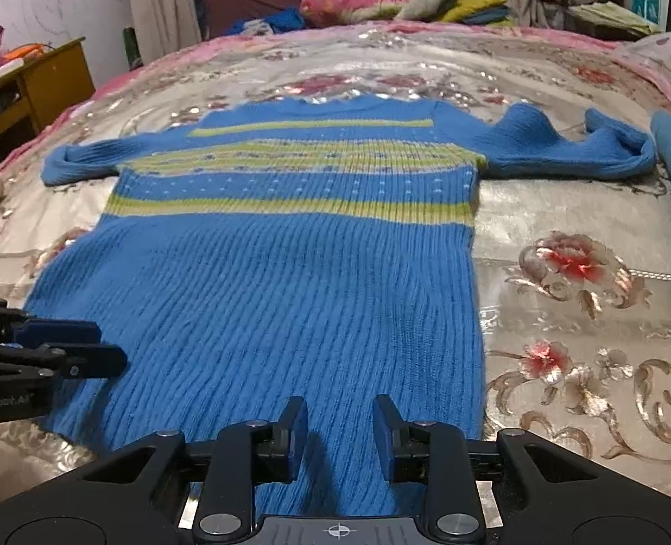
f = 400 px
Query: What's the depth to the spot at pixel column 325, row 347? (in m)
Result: 0.202 m
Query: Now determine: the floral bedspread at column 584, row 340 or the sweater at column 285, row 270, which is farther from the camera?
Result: The sweater
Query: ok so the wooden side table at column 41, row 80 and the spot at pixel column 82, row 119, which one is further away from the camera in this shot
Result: The wooden side table at column 41, row 80
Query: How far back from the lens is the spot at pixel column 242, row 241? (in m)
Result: 0.273 m
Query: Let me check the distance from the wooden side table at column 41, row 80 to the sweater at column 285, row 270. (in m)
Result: 1.609 m
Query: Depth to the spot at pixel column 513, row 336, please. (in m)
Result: 0.202 m
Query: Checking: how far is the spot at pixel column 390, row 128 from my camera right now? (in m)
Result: 0.388 m
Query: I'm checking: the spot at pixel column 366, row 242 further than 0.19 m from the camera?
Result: Yes
